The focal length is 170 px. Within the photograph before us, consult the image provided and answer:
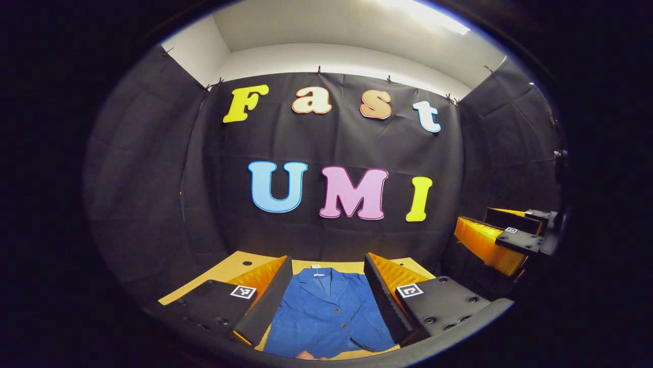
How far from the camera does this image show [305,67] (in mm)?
852

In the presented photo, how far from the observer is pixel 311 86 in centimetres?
81.4

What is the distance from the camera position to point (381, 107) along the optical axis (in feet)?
2.687

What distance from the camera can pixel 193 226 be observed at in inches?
29.64

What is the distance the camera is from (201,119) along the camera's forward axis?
2.600 ft

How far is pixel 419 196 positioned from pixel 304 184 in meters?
0.663

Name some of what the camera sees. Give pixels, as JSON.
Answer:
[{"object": "blue garment", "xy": [329, 317]}, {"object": "desk", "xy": [240, 261]}]

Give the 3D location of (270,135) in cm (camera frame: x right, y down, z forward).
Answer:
(-31.8, -33.9, 84.0)

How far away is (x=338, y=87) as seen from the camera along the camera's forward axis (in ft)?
2.665

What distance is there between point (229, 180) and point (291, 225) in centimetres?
48.7

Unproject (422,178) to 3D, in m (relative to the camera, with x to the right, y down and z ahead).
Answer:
(0.560, -0.067, 0.842)

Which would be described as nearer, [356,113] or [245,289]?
[245,289]

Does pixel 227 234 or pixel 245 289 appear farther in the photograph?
pixel 227 234

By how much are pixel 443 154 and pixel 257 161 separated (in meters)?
1.133

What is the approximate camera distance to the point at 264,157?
851 mm

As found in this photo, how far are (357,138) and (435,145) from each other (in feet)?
1.681

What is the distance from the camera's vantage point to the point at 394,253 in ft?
2.904
